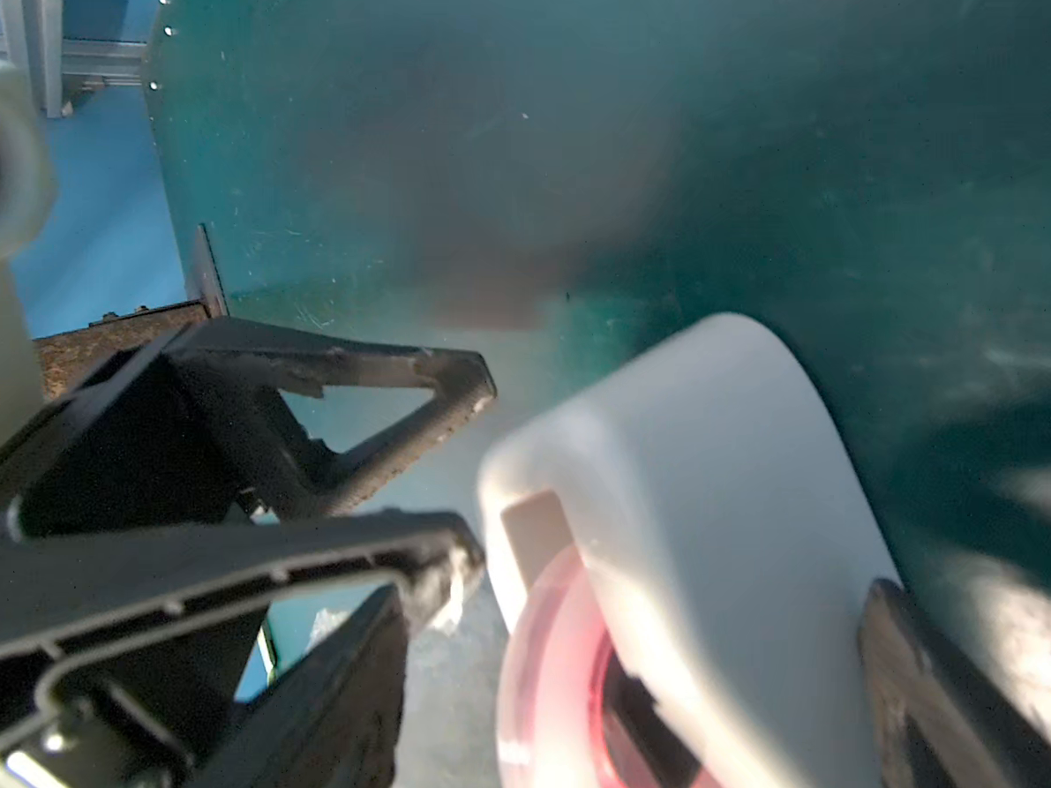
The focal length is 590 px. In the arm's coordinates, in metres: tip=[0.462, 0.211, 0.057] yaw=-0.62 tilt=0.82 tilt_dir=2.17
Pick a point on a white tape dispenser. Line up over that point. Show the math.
White tape dispenser: pixel (696, 491)
Spot straight below the gripper: (618, 644)
Offset right in the picture ≈ 0.008 m
Offset up in the picture ≈ 0.024 m
Picture right, in the arm's axes = (cos(yaw), sin(yaw)) = (cos(-0.62), sin(-0.62)) = (0.814, -0.581)
Picture up, in the arm's axes = (-sin(yaw), cos(yaw)) = (0.581, 0.814)
Move = offset right × picture right + offset up × picture up = 0.008 × (0.814, -0.581) + 0.024 × (0.581, 0.814) = (0.020, 0.015) m
New position = tip + move = (0.462, 0.211) + (0.020, 0.015) = (0.482, 0.226) m
Distance to move = √(0.020² + 0.015²) = 0.025 m
Already lined up (within 0.02 m)? 0.025 ≥ 0.02, so no
